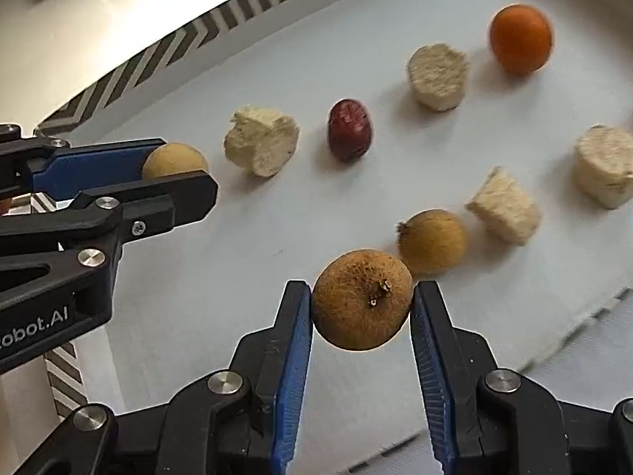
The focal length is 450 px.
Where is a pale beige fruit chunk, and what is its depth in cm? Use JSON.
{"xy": [502, 205], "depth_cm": 14.9}
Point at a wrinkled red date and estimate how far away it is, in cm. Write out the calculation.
Pixel: (350, 132)
Endpoints: (350, 99), (350, 161)
Size in the image = 161 - 99 = 62 px
Physical size ≈ 2.7 cm
Depth = focal length · physical size / size in the image = 450 · 2.7 / 62 = 19.6 cm
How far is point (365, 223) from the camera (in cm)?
18.3
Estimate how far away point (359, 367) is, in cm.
15.4
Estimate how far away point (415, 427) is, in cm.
13.9
